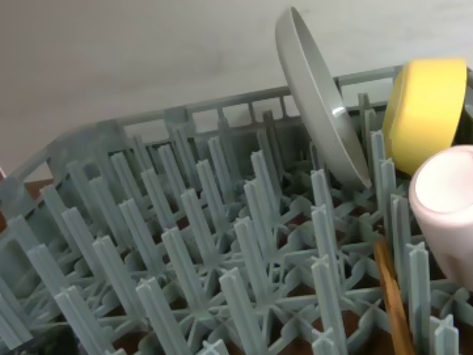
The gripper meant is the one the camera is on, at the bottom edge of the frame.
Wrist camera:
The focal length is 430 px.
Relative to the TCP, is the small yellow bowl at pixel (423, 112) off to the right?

Yes.

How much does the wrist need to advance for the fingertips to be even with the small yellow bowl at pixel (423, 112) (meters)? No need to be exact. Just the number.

0.28

